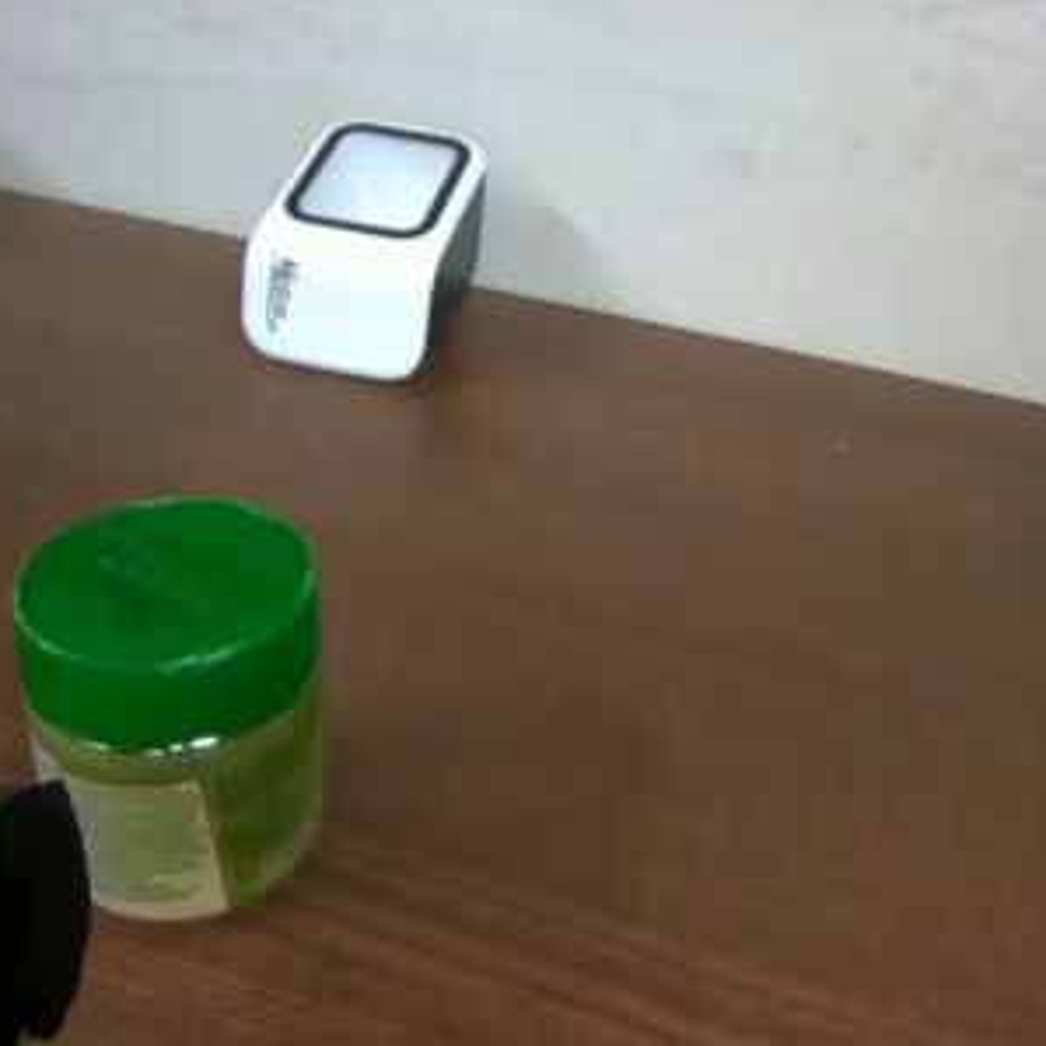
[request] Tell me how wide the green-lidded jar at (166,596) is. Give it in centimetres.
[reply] 6.1 centimetres
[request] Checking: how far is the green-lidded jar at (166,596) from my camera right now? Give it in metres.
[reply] 0.255 metres
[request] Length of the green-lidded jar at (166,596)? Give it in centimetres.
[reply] 10.0 centimetres
